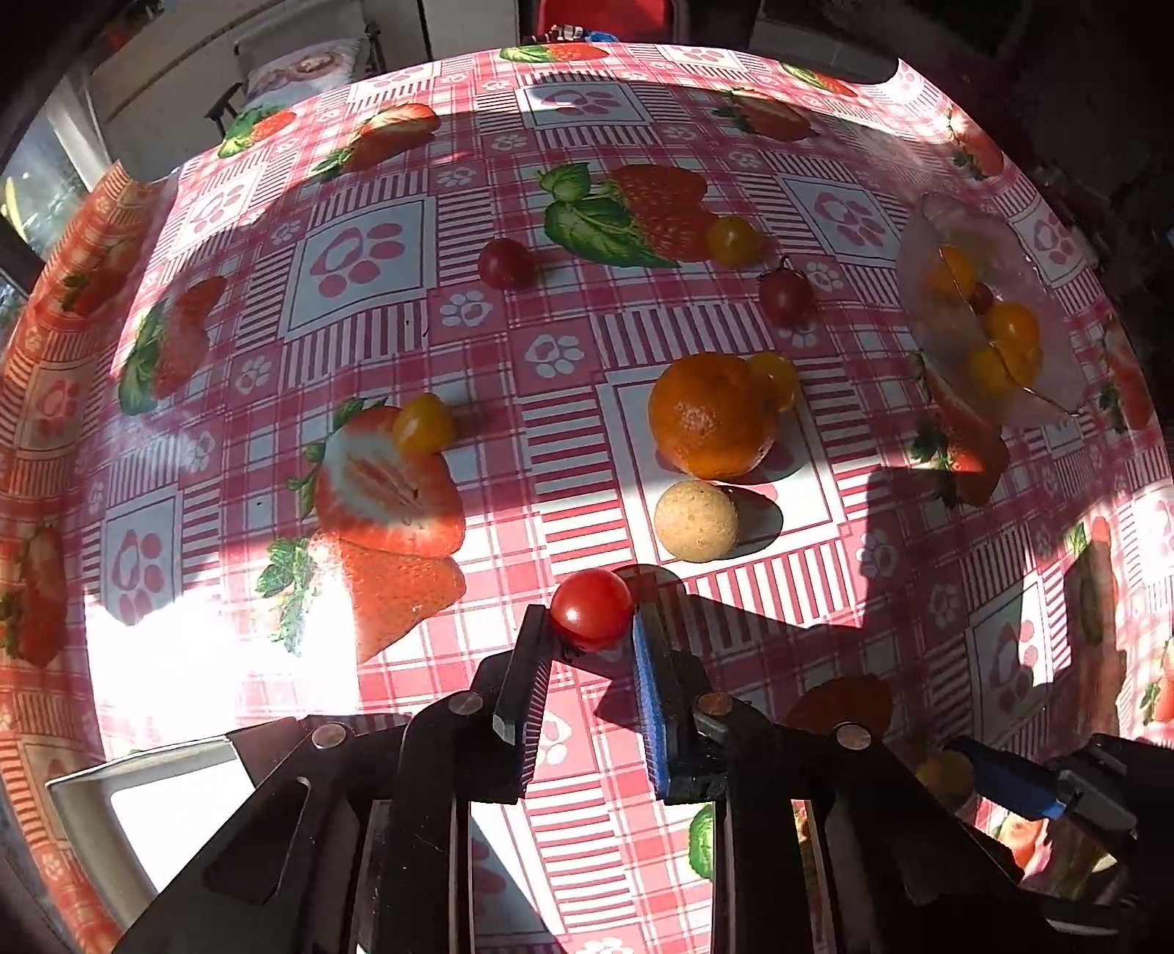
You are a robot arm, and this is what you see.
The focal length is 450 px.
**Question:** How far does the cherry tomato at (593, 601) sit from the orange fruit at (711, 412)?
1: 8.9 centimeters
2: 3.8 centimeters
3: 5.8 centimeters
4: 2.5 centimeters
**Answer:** 3

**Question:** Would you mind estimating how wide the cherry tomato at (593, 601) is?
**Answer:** 2.1 centimeters.

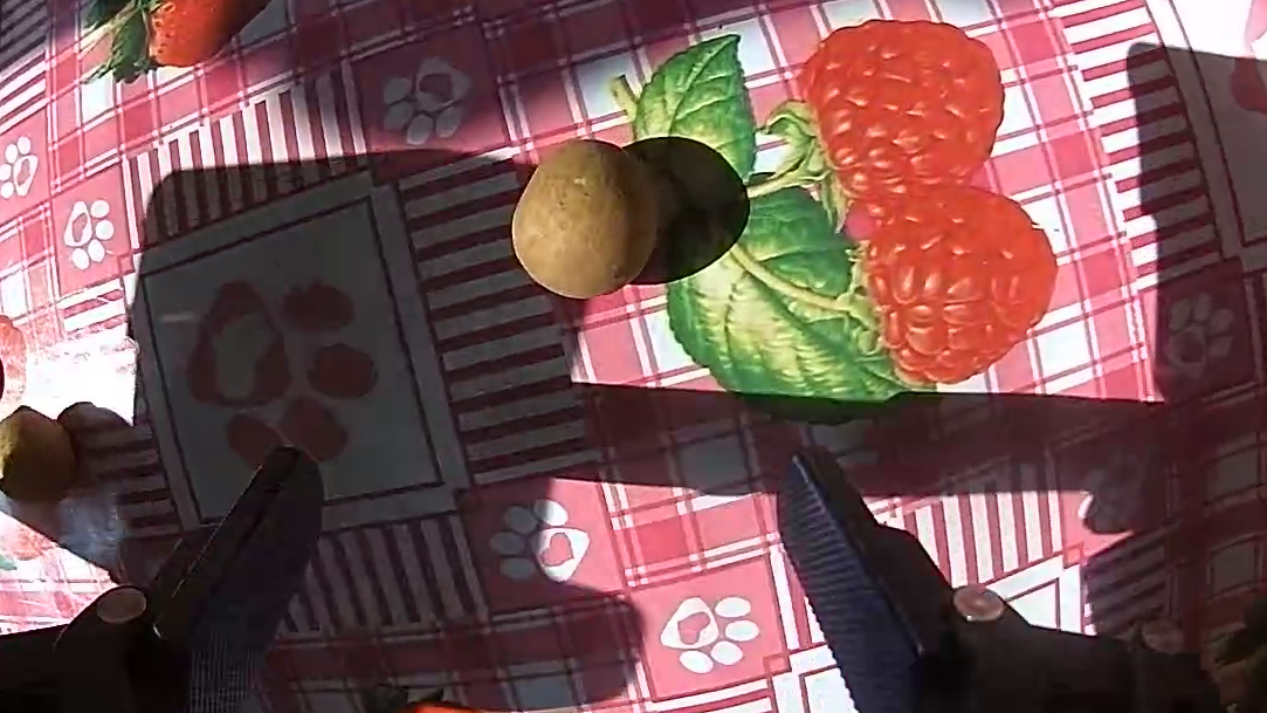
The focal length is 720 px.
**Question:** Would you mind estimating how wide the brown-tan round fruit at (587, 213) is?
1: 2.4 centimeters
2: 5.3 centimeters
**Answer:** 1

